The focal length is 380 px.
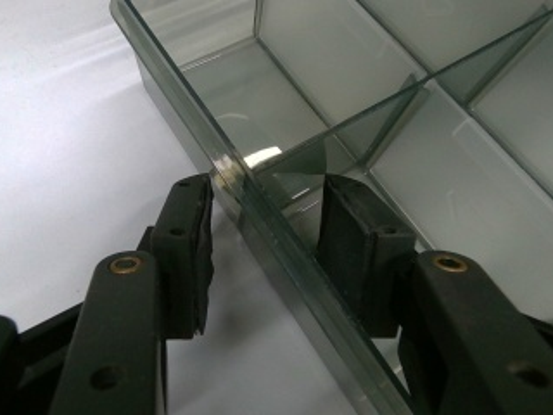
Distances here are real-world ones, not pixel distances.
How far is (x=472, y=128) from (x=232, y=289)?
2.81 inches

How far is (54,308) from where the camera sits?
0.317ft

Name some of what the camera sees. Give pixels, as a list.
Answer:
- clear box (431, 130)

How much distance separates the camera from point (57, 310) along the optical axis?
0.317 feet

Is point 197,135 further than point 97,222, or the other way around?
point 97,222

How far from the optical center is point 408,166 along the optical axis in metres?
0.109

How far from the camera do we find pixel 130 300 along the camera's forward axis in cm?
5.7

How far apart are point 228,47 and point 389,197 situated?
7.9 centimetres

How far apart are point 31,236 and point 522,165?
0.160 meters

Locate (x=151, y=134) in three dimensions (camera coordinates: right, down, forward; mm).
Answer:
(-42, -24, 121)

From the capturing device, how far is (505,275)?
0.095 m

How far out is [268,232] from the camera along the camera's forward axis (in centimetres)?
7.4

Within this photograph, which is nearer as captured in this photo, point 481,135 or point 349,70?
point 481,135

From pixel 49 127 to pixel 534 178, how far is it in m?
0.163

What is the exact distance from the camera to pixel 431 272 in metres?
0.066

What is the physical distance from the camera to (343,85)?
0.114m

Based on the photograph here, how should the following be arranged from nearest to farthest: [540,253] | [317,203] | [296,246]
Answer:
[296,246], [540,253], [317,203]

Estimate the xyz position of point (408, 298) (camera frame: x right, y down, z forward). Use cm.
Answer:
(2.4, 1.7, 7.1)
